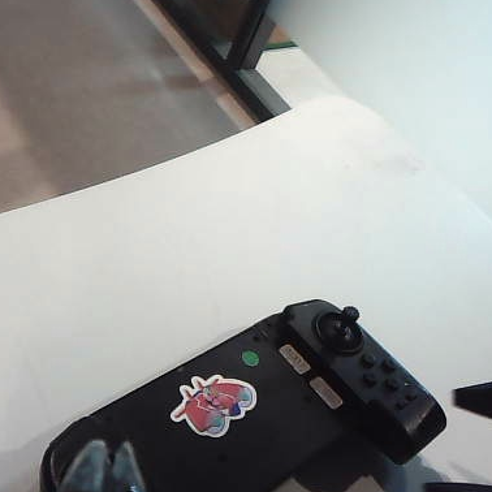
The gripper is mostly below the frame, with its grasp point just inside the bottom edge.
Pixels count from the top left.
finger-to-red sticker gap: 9.2 inches.
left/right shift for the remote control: Right by 1.5 inches.
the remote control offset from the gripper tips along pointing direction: 6.3 inches.
